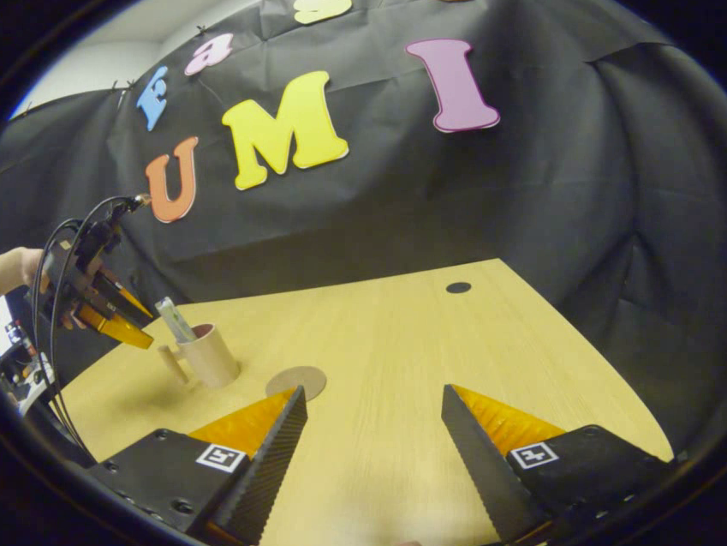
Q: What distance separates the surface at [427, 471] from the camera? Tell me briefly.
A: The scene depth at the surface at [427, 471] is 7.3 inches.
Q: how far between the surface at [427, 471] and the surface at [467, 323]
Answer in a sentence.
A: The direct distance between the surface at [427, 471] and the surface at [467, 323] works out to 11.3 inches.
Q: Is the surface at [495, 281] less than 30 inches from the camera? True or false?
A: True.
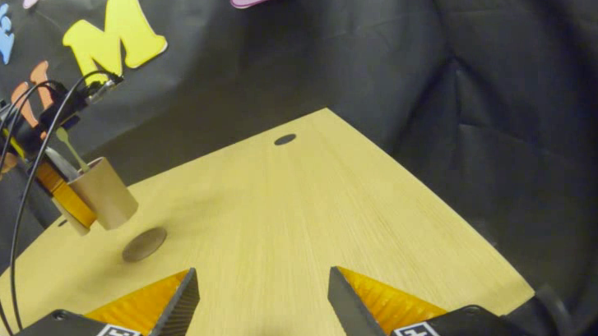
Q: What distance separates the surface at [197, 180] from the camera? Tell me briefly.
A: The scene depth at the surface at [197, 180] is 22.2 inches.
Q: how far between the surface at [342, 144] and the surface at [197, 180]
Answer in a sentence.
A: The direct distance between the surface at [342, 144] and the surface at [197, 180] works out to 13.1 inches.
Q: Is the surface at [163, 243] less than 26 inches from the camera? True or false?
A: True.
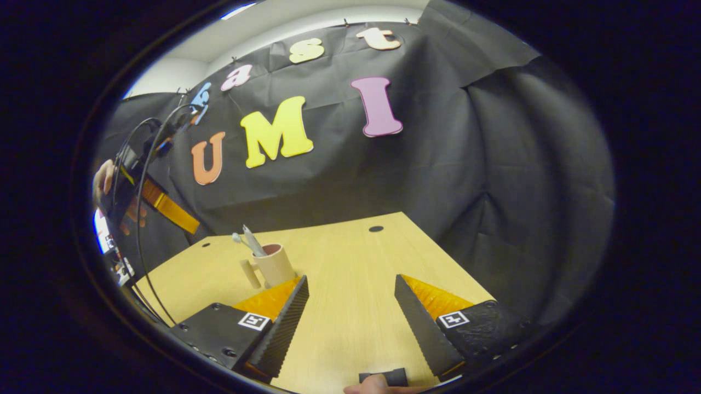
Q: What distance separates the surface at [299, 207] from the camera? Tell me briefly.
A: The scene depth at the surface at [299, 207] is 29.3 inches.
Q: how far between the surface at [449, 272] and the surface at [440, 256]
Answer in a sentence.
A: The direct distance between the surface at [449, 272] and the surface at [440, 256] works out to 2.8 inches.
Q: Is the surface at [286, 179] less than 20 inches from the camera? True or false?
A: False.
